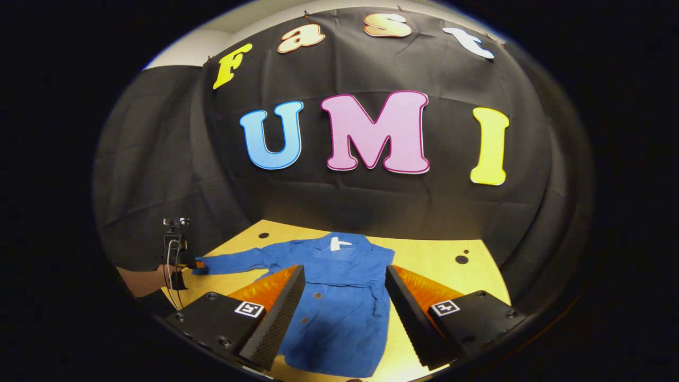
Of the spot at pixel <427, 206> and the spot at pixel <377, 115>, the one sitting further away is the spot at pixel <427, 206>.
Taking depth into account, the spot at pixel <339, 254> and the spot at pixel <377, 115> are 21.9 inches apart.
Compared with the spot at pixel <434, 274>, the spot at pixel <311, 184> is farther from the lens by 9.9 inches.
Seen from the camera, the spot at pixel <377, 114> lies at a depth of 18.8 inches.
